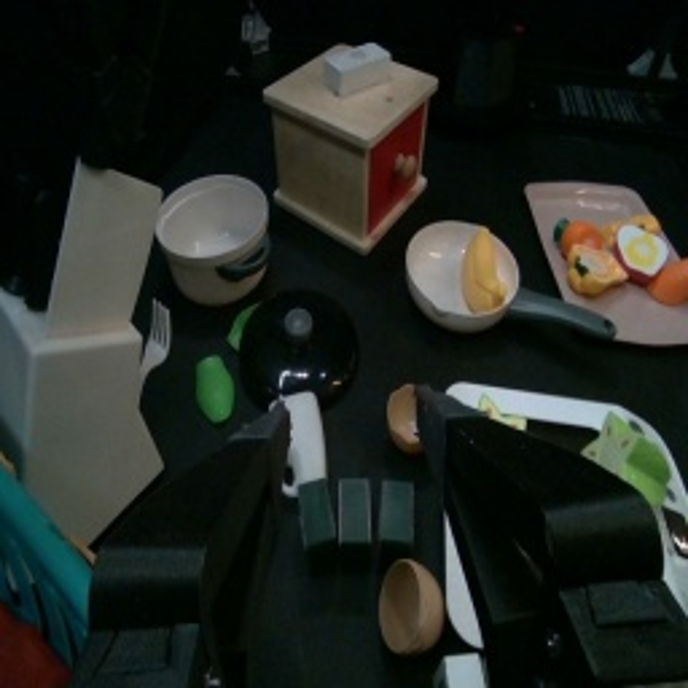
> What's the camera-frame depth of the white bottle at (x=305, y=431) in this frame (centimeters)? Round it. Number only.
32
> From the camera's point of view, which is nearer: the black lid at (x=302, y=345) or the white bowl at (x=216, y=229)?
black lid
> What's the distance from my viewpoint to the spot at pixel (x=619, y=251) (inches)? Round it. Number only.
17
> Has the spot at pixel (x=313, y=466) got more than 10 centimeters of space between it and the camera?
Yep
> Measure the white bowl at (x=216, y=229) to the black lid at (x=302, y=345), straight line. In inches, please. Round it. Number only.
7
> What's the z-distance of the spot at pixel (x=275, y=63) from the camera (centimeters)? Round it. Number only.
75
